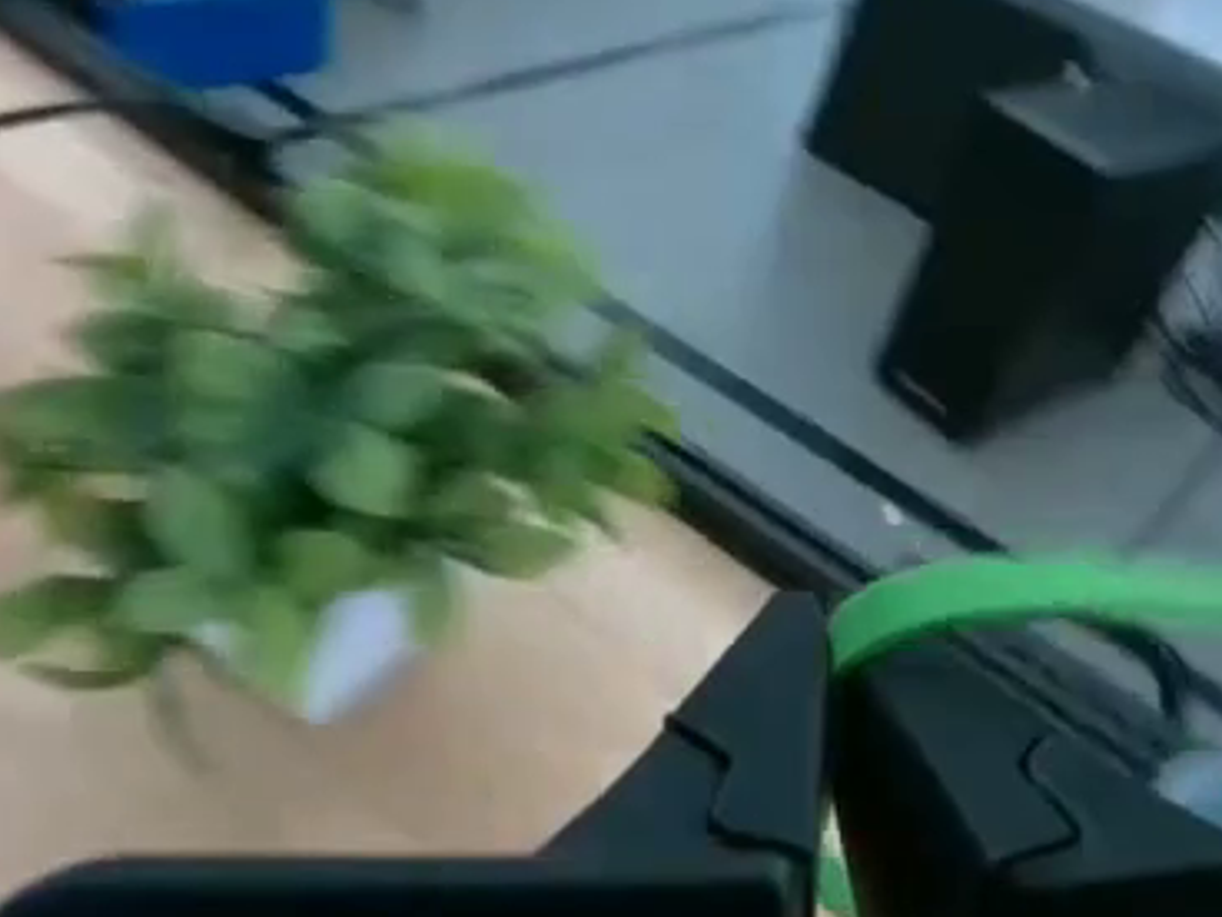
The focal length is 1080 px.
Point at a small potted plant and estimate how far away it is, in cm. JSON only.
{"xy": [320, 443], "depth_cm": 21.3}
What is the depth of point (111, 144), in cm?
49.4
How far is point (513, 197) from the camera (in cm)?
23.5
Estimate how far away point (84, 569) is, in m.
0.33
